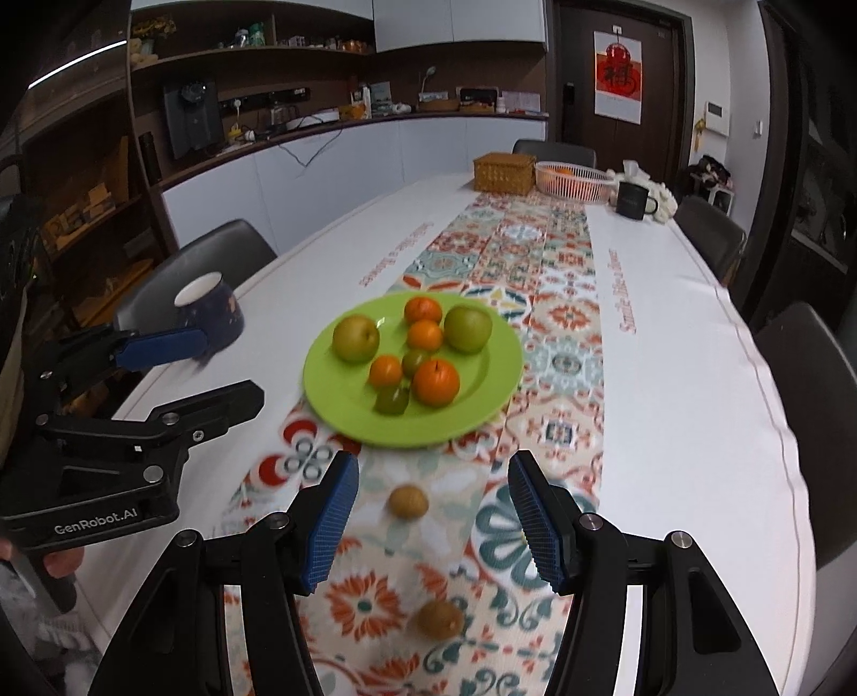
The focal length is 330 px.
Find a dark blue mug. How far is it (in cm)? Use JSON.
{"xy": [207, 303], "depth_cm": 33.8}
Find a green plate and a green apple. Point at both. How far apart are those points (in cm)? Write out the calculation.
Green plate: pixel (337, 390), depth ≈ 30.6 cm
Green apple: pixel (465, 325), depth ≈ 31.6 cm
Offset in the image plane ≈ 13.7 cm
Depth offset = 31.6 − 30.6 = 1.0 cm
Straight-line distance = √(offset in the image plane² + depth offset²) = √(13.7² + 1.0²) = 13.7 cm
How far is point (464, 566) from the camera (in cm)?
19.6
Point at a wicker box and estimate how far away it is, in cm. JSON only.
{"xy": [501, 172], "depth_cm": 77.9}
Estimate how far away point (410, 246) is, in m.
0.564
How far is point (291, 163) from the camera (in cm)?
103.3
